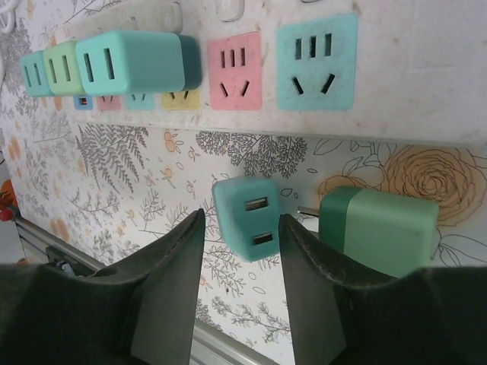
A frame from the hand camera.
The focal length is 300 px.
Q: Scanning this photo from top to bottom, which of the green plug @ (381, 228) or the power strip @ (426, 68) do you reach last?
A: the green plug
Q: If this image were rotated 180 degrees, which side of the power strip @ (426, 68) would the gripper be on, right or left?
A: right
